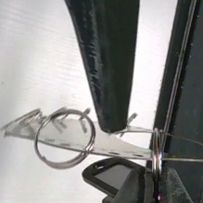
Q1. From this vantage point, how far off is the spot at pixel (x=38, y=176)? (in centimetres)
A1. 42.6 centimetres

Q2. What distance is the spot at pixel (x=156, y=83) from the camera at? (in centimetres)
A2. 46.8 centimetres

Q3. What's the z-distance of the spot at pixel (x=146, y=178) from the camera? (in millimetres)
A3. 126 millimetres

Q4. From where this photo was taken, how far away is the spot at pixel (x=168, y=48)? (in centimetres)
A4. 47.5 centimetres

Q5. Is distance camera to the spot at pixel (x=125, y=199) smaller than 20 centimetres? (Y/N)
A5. Y

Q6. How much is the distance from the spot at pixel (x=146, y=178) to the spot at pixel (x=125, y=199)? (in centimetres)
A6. 2.1 centimetres

